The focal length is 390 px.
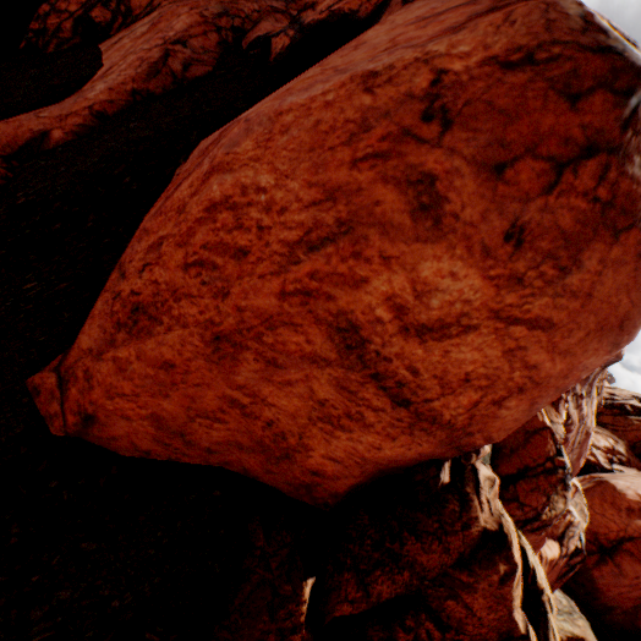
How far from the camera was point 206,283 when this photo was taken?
2773 mm

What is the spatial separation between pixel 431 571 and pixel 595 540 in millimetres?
27442

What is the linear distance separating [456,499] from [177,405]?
252 cm

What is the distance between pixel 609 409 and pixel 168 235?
150ft

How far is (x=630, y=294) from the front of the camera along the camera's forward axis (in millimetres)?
2786

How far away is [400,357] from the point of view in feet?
9.03

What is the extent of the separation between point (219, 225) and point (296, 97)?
3.53 ft

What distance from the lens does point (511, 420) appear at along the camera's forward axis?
3.11 metres

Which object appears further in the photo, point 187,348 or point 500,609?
point 500,609

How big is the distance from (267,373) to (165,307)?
0.95m

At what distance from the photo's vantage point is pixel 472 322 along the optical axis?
261cm

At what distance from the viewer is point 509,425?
3143 mm

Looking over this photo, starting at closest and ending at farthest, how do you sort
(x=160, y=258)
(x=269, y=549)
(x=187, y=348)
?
1. (x=187, y=348)
2. (x=160, y=258)
3. (x=269, y=549)

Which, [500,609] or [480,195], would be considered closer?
[480,195]

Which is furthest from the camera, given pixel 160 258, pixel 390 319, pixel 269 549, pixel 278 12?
pixel 278 12

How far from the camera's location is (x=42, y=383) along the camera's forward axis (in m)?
3.53

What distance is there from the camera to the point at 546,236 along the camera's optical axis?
233cm

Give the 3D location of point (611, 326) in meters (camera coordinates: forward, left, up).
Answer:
(2.89, -2.06, -0.04)

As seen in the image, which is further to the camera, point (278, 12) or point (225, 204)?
point (278, 12)

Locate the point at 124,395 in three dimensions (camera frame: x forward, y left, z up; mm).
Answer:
(3078, 1581, -606)

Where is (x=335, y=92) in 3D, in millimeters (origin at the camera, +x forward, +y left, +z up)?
(2622, -98, 1525)

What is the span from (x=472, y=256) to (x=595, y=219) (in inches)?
27.6

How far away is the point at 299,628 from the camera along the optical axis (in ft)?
9.40
